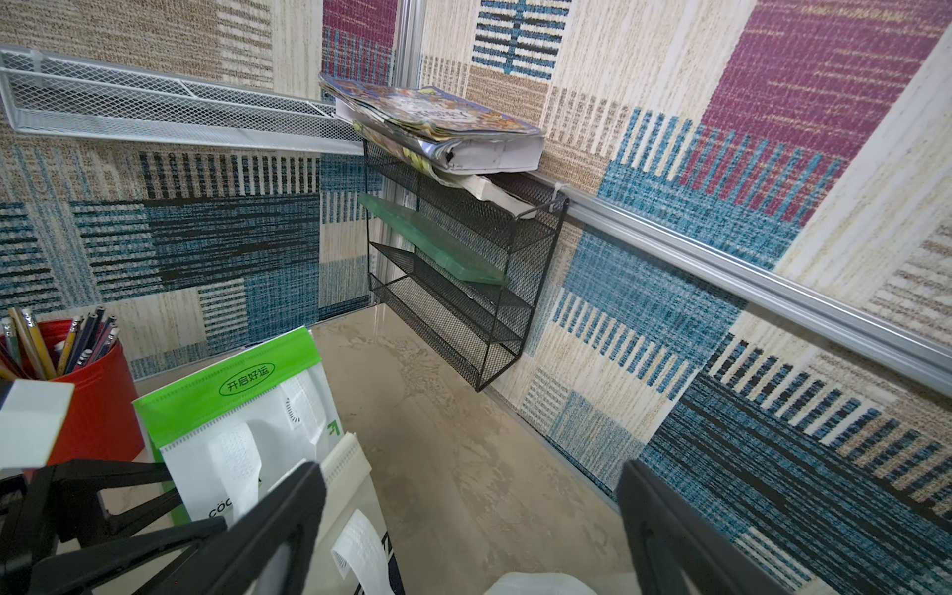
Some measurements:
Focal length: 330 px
Figure out the distance from the fingertips to the bag located at [246, 418]. (Unit: millimeters) A rough figure will do. Reply in plain English.
Answer:
That's about 230 mm.
